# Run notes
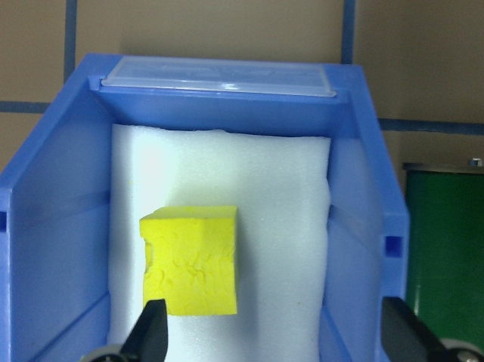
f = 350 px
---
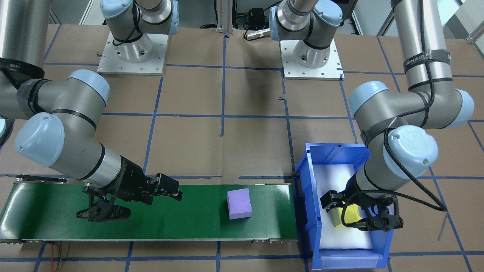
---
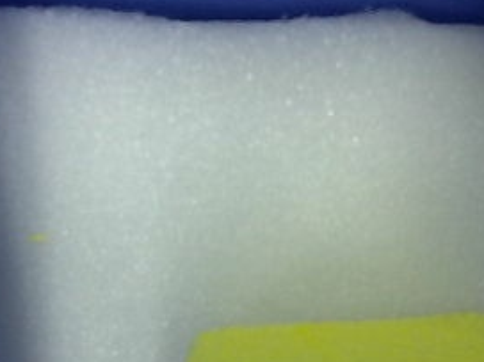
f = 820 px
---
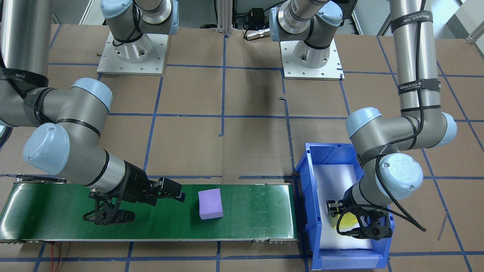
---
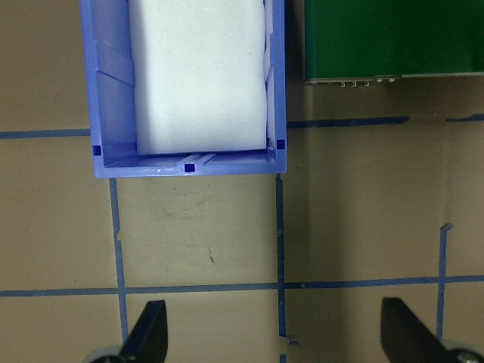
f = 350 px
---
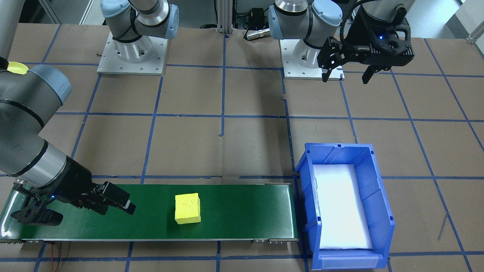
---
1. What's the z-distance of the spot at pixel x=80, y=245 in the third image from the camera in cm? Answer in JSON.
{"estimate_cm": 18.6}
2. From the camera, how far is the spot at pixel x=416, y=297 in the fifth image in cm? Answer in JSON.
{"estimate_cm": 50.1}
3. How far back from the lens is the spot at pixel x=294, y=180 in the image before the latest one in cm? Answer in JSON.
{"estimate_cm": 48.1}
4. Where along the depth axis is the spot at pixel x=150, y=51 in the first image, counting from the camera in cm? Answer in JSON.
{"estimate_cm": 29.6}
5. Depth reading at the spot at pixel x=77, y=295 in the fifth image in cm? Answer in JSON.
{"estimate_cm": 51.1}
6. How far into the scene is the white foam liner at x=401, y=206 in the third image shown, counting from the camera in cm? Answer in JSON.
{"estimate_cm": 17.7}
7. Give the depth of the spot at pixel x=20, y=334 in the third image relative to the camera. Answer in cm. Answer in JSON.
{"estimate_cm": 18.9}
